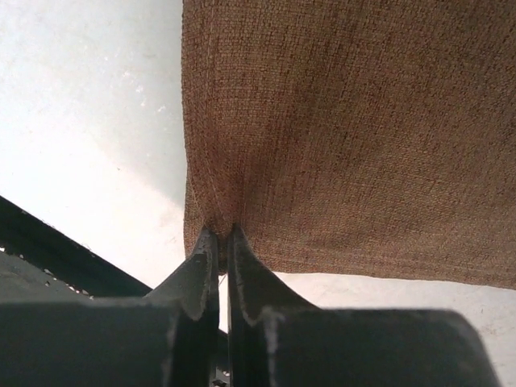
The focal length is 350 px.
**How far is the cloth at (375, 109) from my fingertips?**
about 7.6 cm

